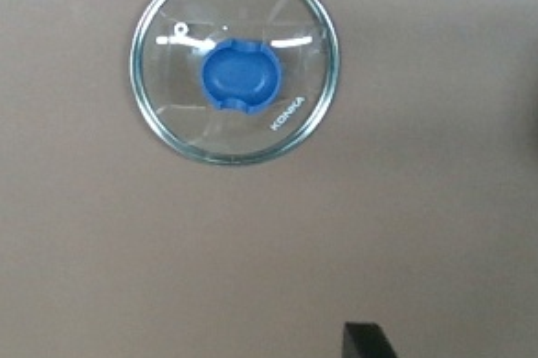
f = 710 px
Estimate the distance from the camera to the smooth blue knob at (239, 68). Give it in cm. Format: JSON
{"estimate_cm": 53.9}

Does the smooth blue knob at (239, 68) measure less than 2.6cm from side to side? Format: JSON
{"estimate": false}

